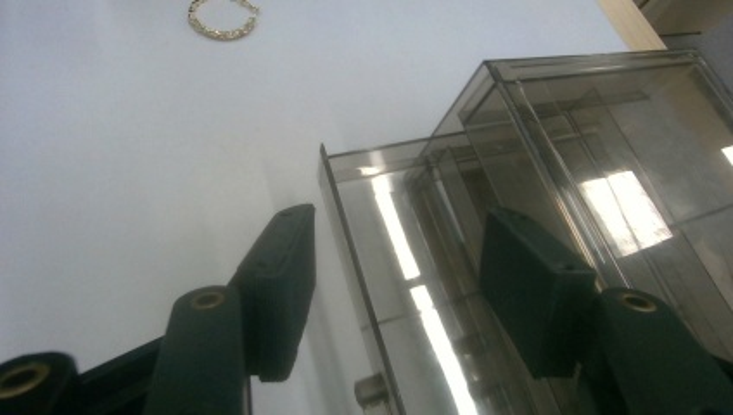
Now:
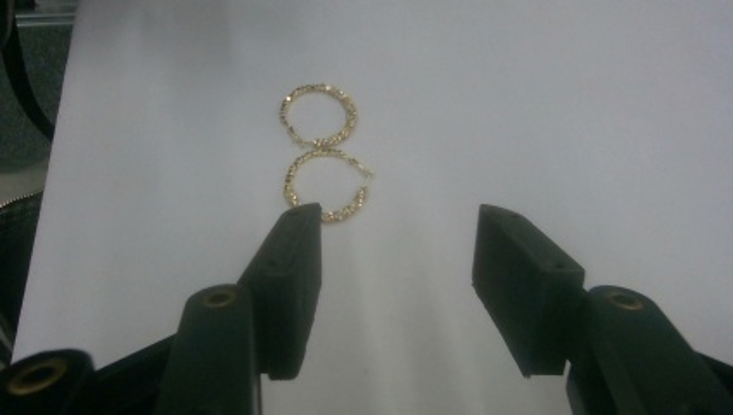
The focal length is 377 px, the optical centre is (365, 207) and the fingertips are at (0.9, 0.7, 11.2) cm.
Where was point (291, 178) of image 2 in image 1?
[193, 10]
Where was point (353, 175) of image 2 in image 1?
[243, 9]
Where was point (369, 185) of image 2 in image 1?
[256, 17]
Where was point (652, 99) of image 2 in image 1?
out of view
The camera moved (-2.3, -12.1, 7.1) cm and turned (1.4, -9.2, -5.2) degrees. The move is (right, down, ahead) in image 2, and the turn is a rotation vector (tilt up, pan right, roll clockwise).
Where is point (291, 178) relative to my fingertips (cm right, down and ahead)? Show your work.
Match in image 1: (193, 10)
Lens distortion: small
Without the rotation = (193, 10) rotated by (-1.4, 9.2, 5.2) degrees = (280, 20)
Shift in y = 20 − 178 = -158 px
Pixels from centre = 20 − 207 = -187 px
Depth = (focal length × move down − pixels from centre × move ahead) ÷ shift = (377 × (-12.1) − (-187) × 7.1) ÷ (-158) = (-4561.7 − (-1327.7)) ÷ (-158) = -3234 ÷ (-158) = 20.5 cm
Right of the camera = (x − centre x) × depth ÷ focal length = (291 − 365) × 20.5 ÷ 377 = -4.0 cm
Down from the camera = (y − centre y) × depth ÷ focal length = (178 − 207) × 20.5 ÷ 377 = -1.6 cm
Offset = (right, down, depth) − fingertips = (-4.0, -1.6, 20.5) − (0.9, 0.7, 11.2) = (-4.9, -2.3, 9.3) cm
Between the fingers? no
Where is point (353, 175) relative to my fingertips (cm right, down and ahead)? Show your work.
Match in image 1: (243, 9)
Lens distortion: small
Without the rotation = (243, 9) rotated by (-1.4, 9.2, 5.2) degrees = (325, 20)
Shift in y = 20 − 175 = -155 px
Pixels from centre = 20 − 207 = -187 px
Depth = (focal length × move down − pixels from centre × move ahead) ÷ shift = (377 × (-12.1) − (-187) × 7.1) ÷ (-155) = (-4561.7 − (-1327.7)) ÷ (-155) = -3234 ÷ (-155) = 20.9 cm
Right of the camera = (x − centre x) × depth ÷ focal length = (353 − 365) × 20.9 ÷ 377 = -0.7 cm
Down from the camera = (y − centre y) × depth ÷ focal length = (175 − 207) × 20.9 ÷ 377 = -1.8 cm
Offset = (right, down, depth) − fingertips = (-0.7, -1.8, 20.9) − (0.9, 0.7, 11.2) = (-1.6, -2.5, 9.7) cm
Between the fingers? no
